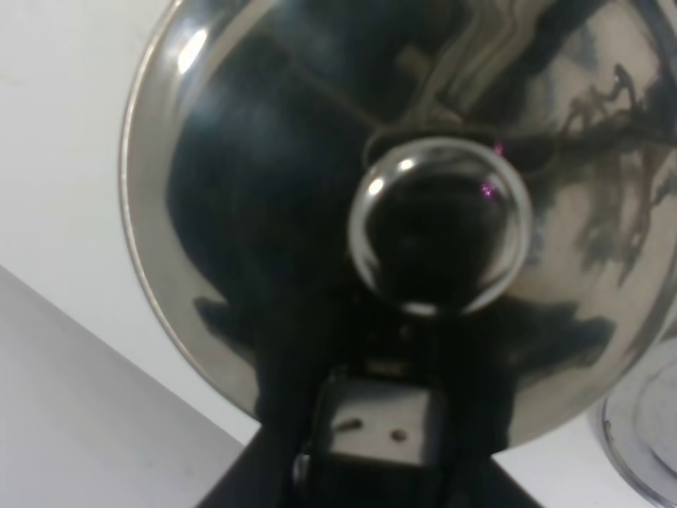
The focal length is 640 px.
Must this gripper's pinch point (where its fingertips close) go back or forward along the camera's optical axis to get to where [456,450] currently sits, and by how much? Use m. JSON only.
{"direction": "back", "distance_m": 0.028}

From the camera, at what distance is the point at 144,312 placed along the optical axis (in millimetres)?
343

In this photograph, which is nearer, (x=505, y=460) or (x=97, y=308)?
(x=505, y=460)

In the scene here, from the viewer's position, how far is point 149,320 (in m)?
0.34

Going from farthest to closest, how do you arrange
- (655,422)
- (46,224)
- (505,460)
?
1. (46,224)
2. (505,460)
3. (655,422)

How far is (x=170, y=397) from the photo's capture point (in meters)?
0.39

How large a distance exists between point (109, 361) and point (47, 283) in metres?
0.06

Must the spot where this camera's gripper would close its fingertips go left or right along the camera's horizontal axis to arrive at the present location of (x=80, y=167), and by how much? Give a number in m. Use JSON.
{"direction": "left", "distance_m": 0.125}

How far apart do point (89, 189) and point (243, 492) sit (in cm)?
25.3

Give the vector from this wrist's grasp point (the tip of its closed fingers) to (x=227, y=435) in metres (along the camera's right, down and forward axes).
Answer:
(-0.072, 0.074, 0.256)

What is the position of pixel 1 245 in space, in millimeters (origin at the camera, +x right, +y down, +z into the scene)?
(-195, -8, 369)

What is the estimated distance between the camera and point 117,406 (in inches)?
14.83

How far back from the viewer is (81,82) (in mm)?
267

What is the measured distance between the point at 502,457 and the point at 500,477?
201mm

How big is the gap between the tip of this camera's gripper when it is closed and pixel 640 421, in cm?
15.0

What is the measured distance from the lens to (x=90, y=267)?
34.1 centimetres

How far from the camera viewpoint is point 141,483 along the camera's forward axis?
0.36 metres

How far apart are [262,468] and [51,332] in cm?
34.1

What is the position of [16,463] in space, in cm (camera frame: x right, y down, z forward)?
(-17.6, 10.9, 34.6)

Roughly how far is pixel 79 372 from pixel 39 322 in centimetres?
4.1

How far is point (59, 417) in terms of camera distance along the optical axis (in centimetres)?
36.7

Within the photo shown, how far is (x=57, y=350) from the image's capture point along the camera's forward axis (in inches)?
15.14

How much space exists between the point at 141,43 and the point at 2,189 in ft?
0.48

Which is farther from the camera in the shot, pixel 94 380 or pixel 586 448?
pixel 94 380

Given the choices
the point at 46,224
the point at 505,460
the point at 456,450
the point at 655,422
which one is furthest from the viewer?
the point at 46,224

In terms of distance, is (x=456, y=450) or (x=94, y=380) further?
(x=94, y=380)

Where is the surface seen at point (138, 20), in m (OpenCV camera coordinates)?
(-0.075, -0.087, 0.236)
